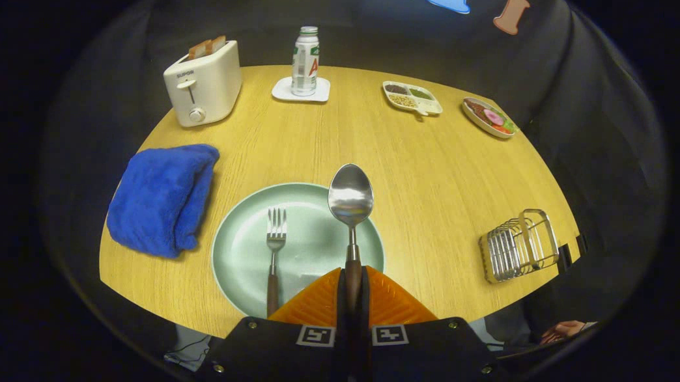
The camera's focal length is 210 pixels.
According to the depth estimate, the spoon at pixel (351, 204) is 0.170 metres from the camera.
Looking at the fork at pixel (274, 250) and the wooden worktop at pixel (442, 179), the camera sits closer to the fork.
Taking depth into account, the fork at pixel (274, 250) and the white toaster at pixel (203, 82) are 0.330 metres apart.
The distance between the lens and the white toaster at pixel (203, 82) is 0.251 metres.
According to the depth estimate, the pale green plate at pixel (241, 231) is 0.245 metres from the camera.
